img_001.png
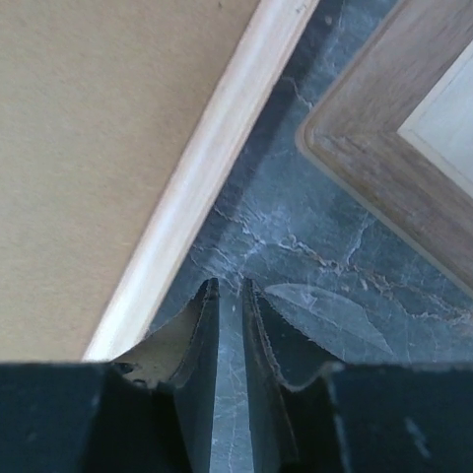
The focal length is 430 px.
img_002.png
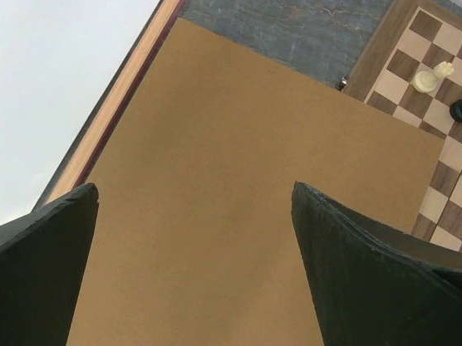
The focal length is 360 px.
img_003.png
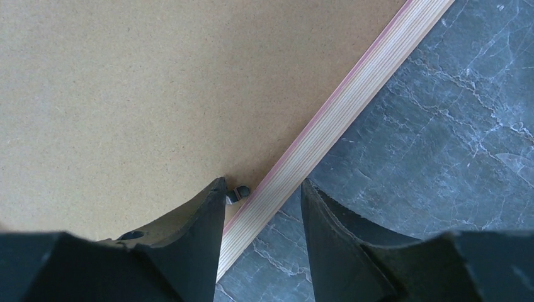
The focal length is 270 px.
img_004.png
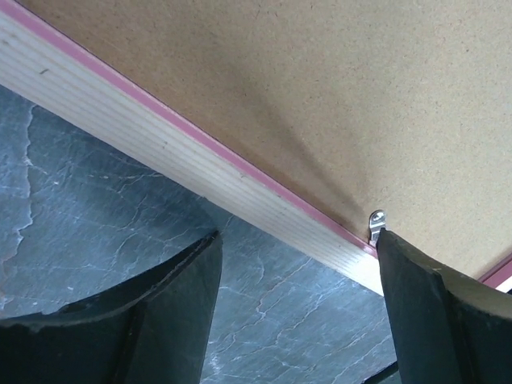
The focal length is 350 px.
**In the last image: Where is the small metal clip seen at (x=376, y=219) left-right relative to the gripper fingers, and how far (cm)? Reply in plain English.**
Approximately 3.5 cm right.

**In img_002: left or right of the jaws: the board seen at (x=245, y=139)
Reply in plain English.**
Hmm, right.

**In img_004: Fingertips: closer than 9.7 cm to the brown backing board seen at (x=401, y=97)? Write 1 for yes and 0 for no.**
1

